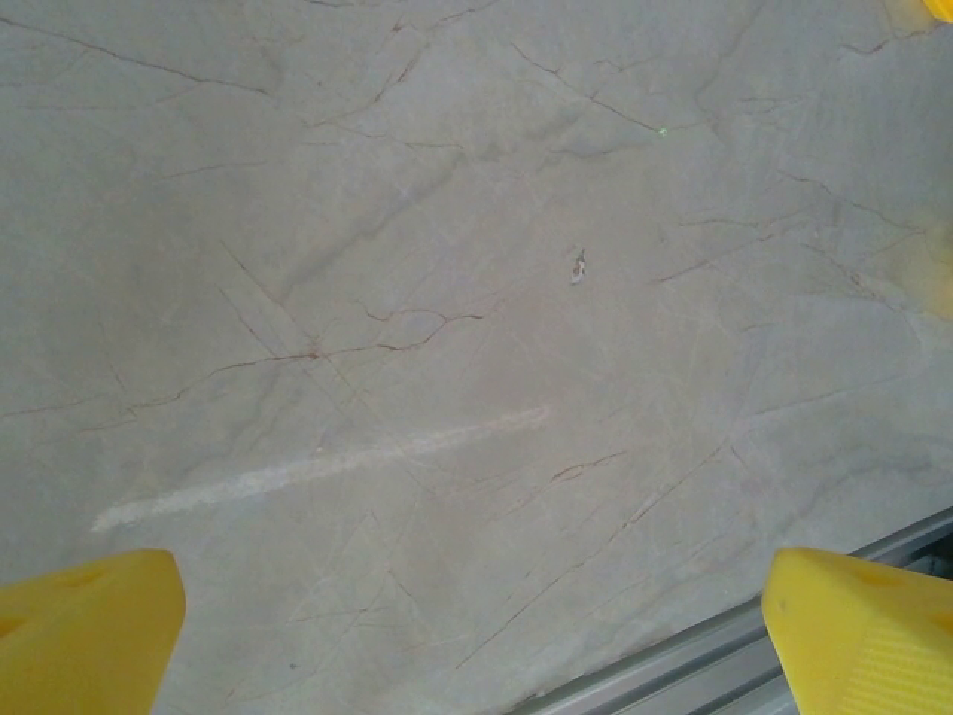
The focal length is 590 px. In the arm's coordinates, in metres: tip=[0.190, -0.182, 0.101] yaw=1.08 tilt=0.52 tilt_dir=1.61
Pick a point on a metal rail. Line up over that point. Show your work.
Metal rail: pixel (700, 657)
Spot straight below the gripper: (338, 428)
Offset right in the image ≈ 0.163 m
Offset up in the image ≈ -0.137 m
Image right, in the arm's axes = (cos(yaw), sin(yaw)) = (cos(1.08), sin(1.08)) = (0.471, 0.882)
Image up, in the arm's axes = (-sin(yaw), cos(yaw)) = (-0.882, 0.471)
Move = offset right * image right + offset up * image up = 0.163 * (0.471, 0.882) + (-0.137) * (-0.882, 0.471) = (0.198, 0.079) m
Goal = tip + move = (0.190, -0.182) + (0.198, 0.079) = (0.388, -0.103) m
Distance to move = sqrt(0.198^2 + 0.079^2) = 0.213 m
Lined up before the move (within 0.02 m)? 0.213 >= 0.02, so no
